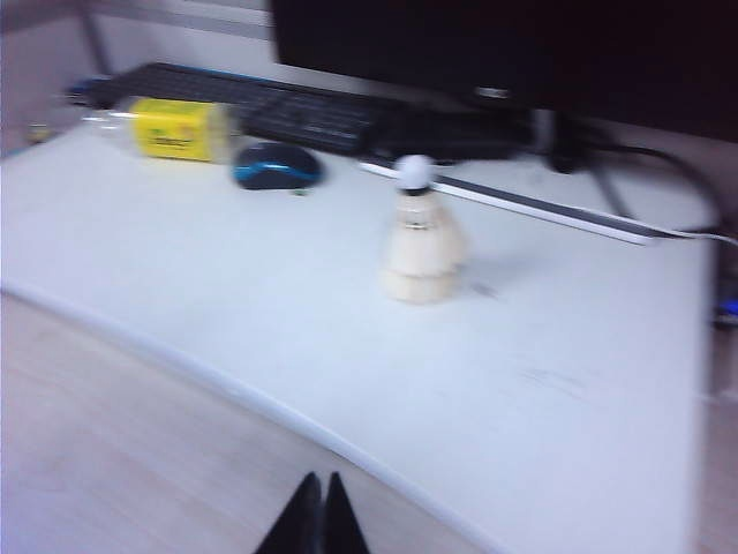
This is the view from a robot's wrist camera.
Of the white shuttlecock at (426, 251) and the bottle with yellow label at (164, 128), the white shuttlecock is taller.
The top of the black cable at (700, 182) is 2.3 centimetres above the work surface.
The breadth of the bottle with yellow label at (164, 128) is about 6.2 centimetres.
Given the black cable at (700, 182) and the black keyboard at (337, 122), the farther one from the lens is the black keyboard.
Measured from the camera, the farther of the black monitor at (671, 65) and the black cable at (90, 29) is the black cable.
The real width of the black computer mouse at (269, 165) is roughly 4.8 centimetres.
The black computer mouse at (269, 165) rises 3.6 centimetres from the work surface.
